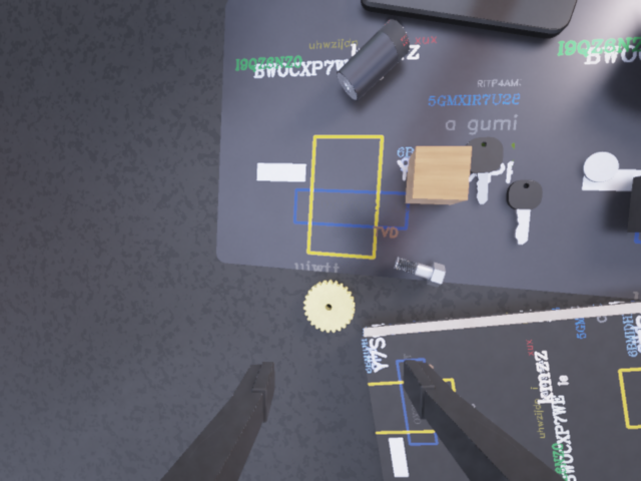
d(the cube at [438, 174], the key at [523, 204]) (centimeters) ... 7.6
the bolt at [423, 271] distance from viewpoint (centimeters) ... 20.0
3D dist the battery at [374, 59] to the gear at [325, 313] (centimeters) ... 19.5
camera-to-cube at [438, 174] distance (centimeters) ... 17.5
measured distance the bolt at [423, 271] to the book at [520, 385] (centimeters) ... 9.9
